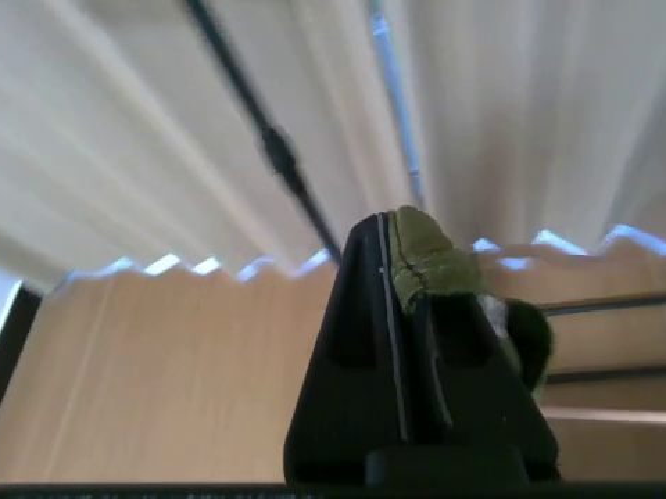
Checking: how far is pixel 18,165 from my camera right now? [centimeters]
around 104.3 centimeters
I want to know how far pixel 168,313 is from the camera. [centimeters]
around 152.2 centimeters
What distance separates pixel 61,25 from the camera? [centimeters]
around 72.0 centimeters
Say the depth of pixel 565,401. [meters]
around 1.021 meters
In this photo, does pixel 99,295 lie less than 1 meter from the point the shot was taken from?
no
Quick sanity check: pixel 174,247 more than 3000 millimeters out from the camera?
no
